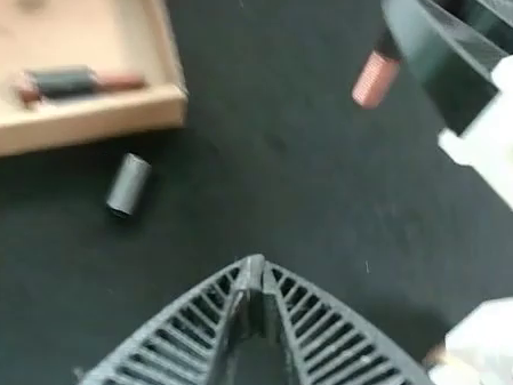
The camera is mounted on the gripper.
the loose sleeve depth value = 31.6 cm
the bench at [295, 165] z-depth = 34.8 cm
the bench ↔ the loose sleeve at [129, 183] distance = 10.6 cm
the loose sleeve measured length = 3.9 cm
